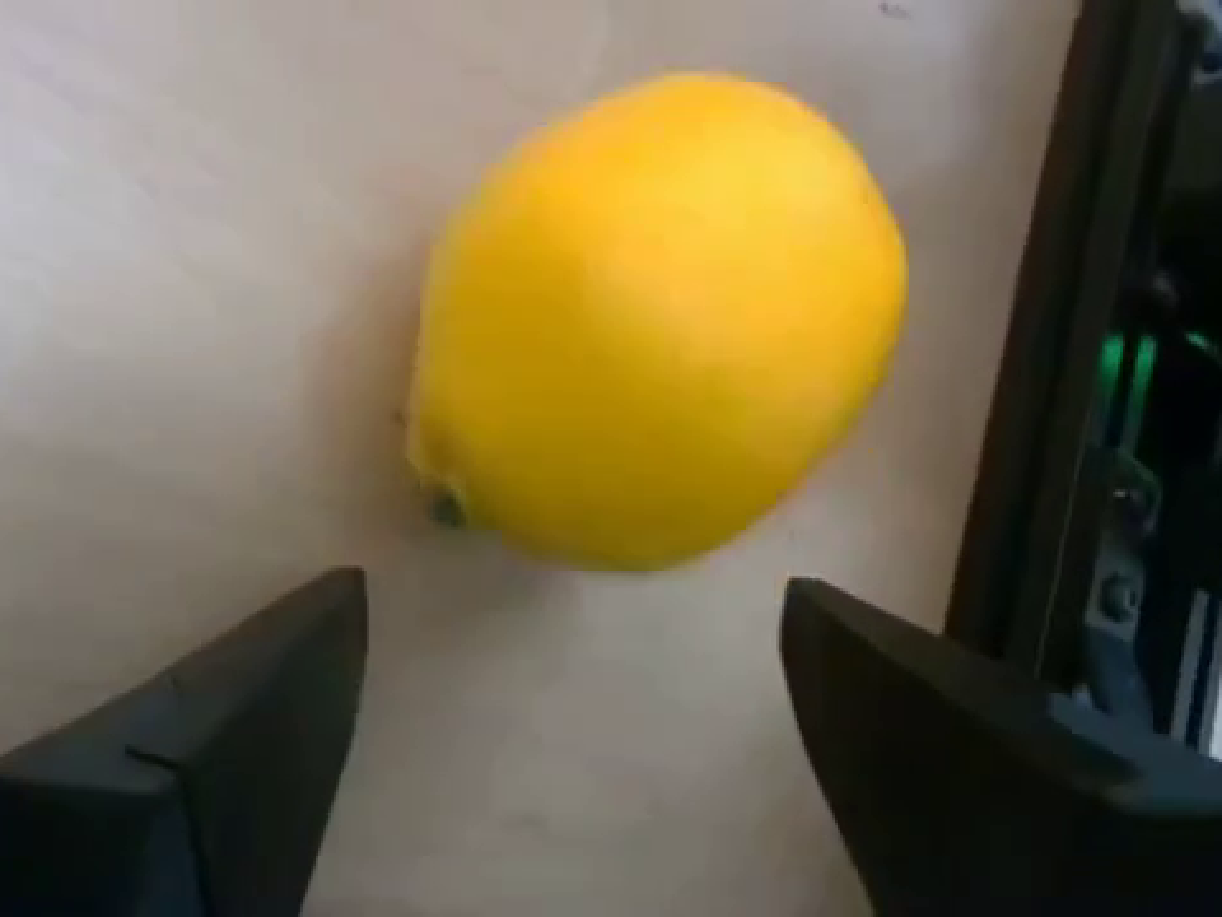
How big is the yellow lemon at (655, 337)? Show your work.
Real size: about 5.8 cm
Edges: (616, 569), (701, 75)
Apparent size = sqrt((701 - 616)^2 + (569 - 75)^2) = 501 px
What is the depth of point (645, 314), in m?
0.09
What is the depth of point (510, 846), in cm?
13.6
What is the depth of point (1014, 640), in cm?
17.1
